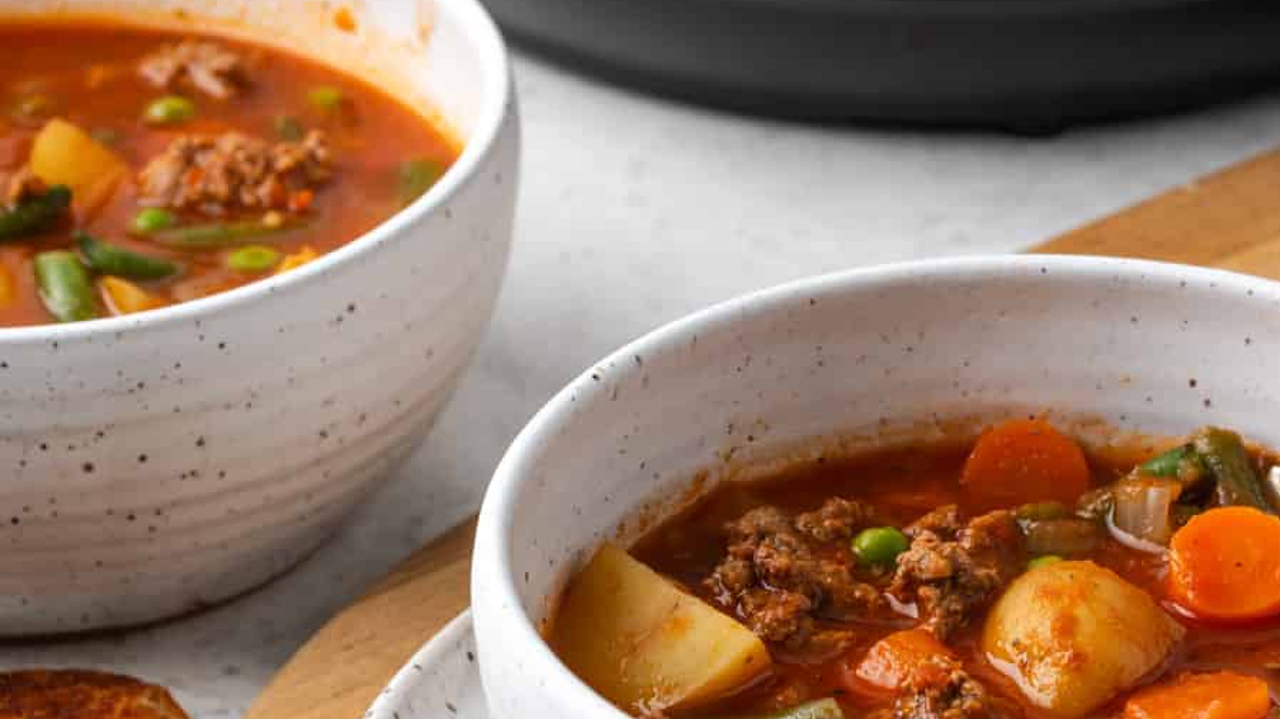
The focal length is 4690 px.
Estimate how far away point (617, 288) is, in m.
0.92
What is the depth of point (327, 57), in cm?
87.6
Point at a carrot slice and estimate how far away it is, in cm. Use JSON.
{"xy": [1193, 708], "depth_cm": 66.5}
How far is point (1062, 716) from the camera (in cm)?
66.9
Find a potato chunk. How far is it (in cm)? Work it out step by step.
Position in the image: (649, 638)
Endpoints: (560, 601), (757, 678)
Apparent size = sqrt((757 - 560)^2 + (678 - 601)^2) = 212 px
True size ≈ 3.1 cm
Depth = focal length * true size / apparent size = 4690 * 3.1 / 212 = 68.6 cm
